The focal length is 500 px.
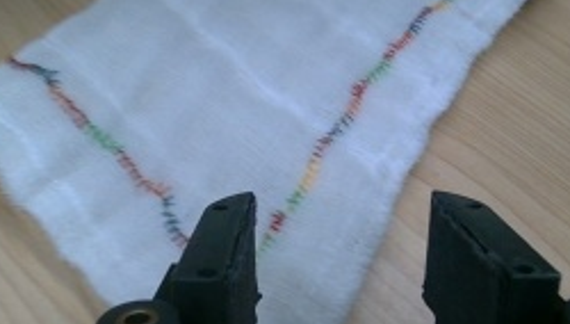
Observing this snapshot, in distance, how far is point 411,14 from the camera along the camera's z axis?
22.3 centimetres

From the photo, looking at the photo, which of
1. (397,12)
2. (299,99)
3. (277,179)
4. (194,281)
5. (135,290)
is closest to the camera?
(194,281)

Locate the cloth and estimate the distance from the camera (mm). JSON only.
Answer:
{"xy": [277, 83], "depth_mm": 195}

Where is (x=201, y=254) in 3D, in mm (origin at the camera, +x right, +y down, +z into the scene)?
(-13, 15, 78)

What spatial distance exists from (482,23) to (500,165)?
74 millimetres

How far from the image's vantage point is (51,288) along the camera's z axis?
144 millimetres

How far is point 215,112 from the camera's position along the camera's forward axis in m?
0.18

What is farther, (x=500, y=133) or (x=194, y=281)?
(x=500, y=133)

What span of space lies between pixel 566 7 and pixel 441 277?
21.0 cm

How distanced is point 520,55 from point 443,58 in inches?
1.53

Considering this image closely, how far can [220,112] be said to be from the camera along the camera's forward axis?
0.18 m

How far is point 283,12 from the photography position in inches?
8.58

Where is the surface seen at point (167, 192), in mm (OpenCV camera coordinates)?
(-39, 10, 164)

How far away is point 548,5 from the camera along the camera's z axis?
243 mm

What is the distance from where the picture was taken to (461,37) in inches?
8.58

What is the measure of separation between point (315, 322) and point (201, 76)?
0.10 m

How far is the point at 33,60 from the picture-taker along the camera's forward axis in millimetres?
191

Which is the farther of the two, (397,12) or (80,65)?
(397,12)
